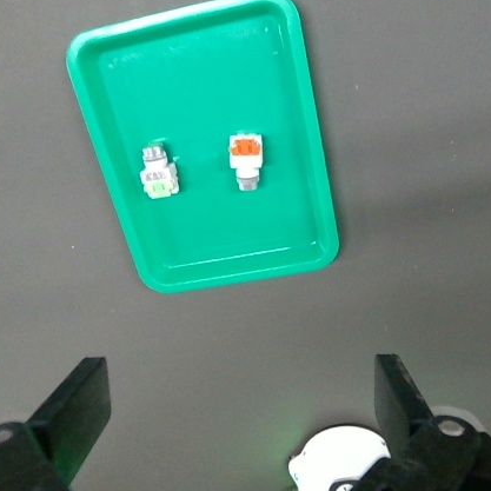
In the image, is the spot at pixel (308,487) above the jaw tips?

no

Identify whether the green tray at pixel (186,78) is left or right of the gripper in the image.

left

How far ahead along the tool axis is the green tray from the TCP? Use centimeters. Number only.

38.5

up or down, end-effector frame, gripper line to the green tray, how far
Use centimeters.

up 18.7

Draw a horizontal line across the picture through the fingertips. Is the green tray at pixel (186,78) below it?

no

